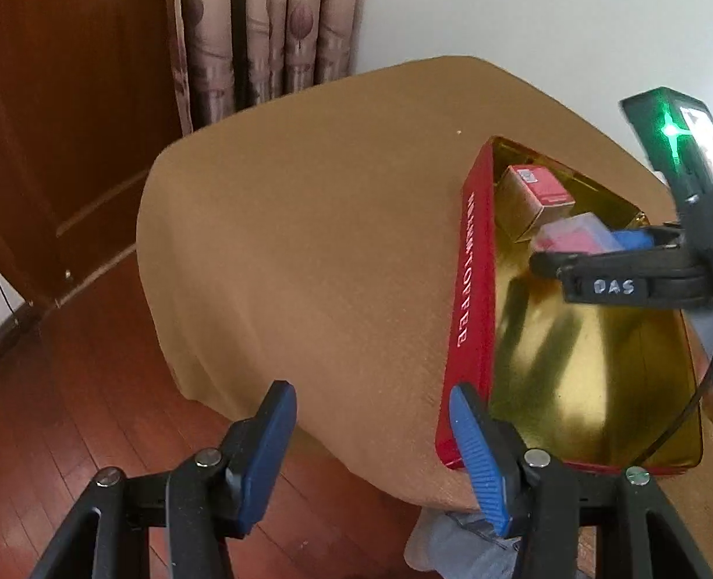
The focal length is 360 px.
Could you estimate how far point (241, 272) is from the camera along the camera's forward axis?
0.755 feet

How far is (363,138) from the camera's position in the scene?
31.3 cm

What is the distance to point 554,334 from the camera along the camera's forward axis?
0.217 metres

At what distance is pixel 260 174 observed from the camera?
0.887 feet

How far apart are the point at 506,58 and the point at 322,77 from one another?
1.470 feet

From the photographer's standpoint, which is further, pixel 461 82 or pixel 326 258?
pixel 461 82

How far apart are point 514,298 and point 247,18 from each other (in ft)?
2.319

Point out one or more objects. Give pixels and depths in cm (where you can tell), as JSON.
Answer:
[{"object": "wooden floor", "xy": [29, 426]}, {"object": "desk", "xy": [308, 240], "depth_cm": 23.9}]

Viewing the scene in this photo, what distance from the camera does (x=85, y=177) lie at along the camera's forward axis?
0.654 m

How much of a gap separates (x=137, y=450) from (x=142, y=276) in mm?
477

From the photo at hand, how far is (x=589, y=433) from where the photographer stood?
18.0 cm

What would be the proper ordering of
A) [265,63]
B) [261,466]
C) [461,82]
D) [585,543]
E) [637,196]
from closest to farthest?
[261,466], [585,543], [637,196], [461,82], [265,63]

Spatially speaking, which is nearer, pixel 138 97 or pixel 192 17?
pixel 192 17

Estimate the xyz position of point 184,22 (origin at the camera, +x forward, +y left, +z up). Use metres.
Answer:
(0.466, 0.325, 0.489)

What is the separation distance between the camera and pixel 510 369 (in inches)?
7.82

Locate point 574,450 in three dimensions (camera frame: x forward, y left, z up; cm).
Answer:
(17.3, -13.3, -9.9)

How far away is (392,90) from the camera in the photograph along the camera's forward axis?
1.261ft

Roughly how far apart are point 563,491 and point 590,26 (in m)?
0.669
